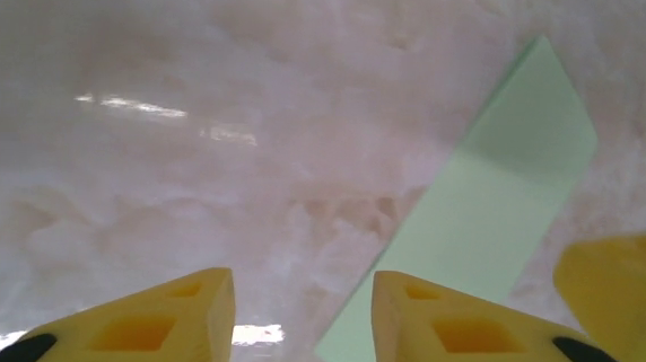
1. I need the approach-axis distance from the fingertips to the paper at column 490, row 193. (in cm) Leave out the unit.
12.4
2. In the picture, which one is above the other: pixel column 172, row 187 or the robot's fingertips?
pixel column 172, row 187
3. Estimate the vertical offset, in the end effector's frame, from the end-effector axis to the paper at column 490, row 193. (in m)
down by 0.059
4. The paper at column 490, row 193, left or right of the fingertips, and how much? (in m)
right by 0.097
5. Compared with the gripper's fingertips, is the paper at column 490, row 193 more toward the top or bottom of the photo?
top
